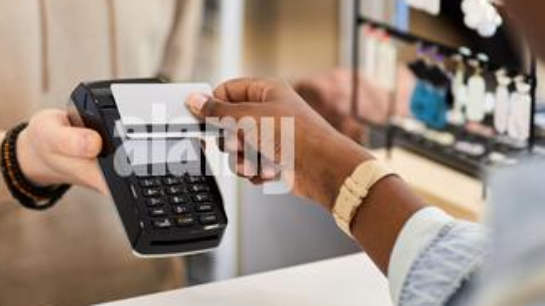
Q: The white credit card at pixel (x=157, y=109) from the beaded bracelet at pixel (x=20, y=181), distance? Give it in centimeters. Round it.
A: It comes to 19 centimeters.
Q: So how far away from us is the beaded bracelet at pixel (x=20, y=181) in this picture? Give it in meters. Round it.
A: It's roughly 1.69 meters from the lens.
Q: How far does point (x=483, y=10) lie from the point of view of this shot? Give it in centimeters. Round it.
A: It's 174 centimeters away.
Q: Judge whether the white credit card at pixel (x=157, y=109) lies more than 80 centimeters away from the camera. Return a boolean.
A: true
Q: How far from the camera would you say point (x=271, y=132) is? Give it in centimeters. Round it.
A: Roughly 155 centimeters from the viewpoint.
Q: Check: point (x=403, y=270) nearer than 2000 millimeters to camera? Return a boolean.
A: true
